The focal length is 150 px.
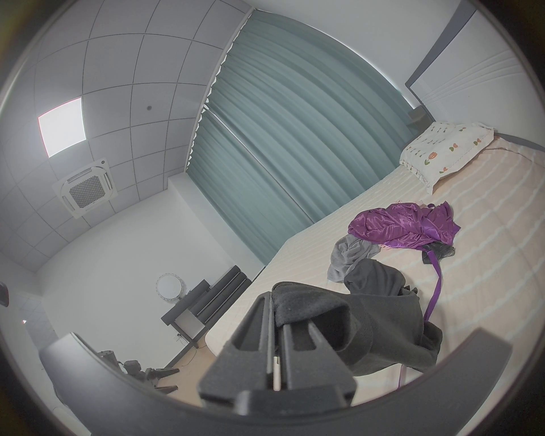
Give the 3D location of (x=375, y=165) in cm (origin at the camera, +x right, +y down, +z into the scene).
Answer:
(104.5, -53.9, 125.0)

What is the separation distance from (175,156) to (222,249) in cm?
208.3

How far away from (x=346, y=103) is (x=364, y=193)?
0.902 m

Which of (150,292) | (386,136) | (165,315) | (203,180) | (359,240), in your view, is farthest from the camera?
(203,180)

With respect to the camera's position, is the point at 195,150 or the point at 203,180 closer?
the point at 195,150

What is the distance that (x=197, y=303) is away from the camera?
2078mm

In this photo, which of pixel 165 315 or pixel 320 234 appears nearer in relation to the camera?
pixel 320 234

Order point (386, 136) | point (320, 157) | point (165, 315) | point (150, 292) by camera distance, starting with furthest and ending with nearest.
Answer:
point (150, 292)
point (165, 315)
point (320, 157)
point (386, 136)

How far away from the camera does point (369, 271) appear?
0.399m

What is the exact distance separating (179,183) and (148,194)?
0.746m

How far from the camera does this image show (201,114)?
2048 mm

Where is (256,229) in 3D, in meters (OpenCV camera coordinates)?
(-0.284, 0.197, 2.671)

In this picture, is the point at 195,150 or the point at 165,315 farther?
the point at 195,150

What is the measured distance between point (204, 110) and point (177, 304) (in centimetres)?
320.4

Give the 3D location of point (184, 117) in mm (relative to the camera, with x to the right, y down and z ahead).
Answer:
(-1427, -1633, 1872)

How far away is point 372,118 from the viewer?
105.8 cm

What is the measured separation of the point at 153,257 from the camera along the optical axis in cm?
224.1

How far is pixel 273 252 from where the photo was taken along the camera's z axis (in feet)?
8.945

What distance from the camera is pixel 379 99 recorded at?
0.933 m

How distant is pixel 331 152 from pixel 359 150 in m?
0.287

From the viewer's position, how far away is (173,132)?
6.455 feet

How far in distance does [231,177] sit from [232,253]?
1.459 m

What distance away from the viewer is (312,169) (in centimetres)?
163.5
